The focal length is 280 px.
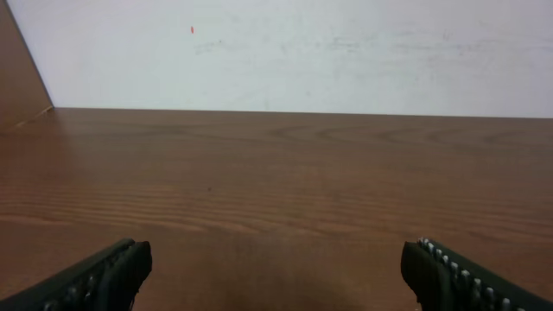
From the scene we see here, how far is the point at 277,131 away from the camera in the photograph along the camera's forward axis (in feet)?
1.75

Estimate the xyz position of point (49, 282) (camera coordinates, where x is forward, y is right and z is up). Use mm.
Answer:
(63, -52, -29)

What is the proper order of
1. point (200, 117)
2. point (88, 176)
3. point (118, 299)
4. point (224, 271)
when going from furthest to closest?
point (200, 117) > point (88, 176) > point (224, 271) > point (118, 299)

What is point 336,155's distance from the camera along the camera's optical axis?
460mm

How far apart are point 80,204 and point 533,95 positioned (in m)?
0.82

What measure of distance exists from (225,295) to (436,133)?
18.75 inches

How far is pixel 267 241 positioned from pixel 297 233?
36mm

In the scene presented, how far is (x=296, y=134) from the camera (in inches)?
20.68

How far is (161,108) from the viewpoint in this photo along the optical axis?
2.064ft

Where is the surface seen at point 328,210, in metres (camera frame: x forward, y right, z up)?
(0.352, 0.062, -0.068)

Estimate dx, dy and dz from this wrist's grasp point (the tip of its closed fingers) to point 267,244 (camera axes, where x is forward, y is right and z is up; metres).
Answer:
(0.211, -0.012, -0.064)

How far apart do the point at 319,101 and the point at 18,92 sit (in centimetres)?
62.1

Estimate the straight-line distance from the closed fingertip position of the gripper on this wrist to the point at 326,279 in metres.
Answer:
0.20

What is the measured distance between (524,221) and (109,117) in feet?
2.38

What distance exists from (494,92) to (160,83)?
2.269ft

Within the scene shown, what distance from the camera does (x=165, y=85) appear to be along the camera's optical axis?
23.66 inches

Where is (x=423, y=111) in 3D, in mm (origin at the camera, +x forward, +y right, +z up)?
(589, 305, 93)

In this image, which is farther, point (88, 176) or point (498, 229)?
point (88, 176)

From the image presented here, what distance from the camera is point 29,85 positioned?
1.942 ft

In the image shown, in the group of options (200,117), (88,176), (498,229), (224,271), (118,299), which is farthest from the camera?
(200,117)

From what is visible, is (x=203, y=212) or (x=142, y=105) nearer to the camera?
(x=203, y=212)

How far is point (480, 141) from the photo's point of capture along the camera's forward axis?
1.661 ft

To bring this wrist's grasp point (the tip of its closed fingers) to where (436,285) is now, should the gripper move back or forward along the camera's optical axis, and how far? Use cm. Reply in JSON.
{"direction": "back", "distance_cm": 2.0}

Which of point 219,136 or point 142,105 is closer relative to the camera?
point 219,136

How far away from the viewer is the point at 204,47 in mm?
552

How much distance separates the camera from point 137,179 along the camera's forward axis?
1.335 feet

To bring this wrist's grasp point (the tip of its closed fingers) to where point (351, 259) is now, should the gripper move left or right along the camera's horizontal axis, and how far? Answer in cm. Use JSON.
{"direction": "right", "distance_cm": 7.6}
